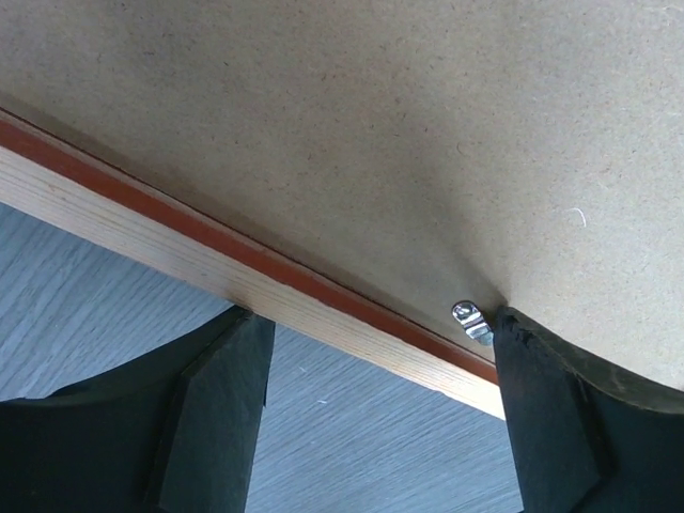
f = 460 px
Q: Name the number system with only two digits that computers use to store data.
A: The binary system
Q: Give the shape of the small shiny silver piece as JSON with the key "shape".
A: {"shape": "oblong"}
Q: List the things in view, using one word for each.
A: clip, board, frame, surface, gripper
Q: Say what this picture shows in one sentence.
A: Two black gripper fingers are near the wooden edge of a brown board with a small silver metal clip on it, above a grey wood-grain surface.
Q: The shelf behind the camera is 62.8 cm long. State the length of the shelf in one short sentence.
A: The shelf is 62.8 cm long.
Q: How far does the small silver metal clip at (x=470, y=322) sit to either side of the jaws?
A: 2.7 cm to the right.
